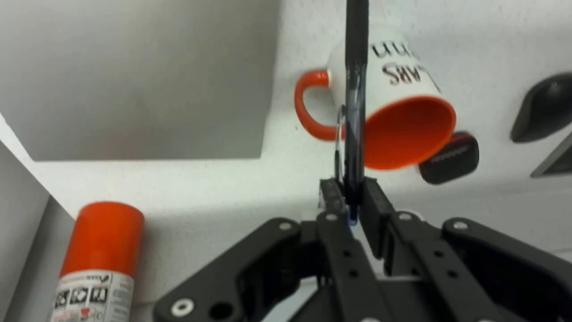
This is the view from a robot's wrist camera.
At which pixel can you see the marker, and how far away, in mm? [355, 89], 149 mm
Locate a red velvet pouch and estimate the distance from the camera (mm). not in this picture
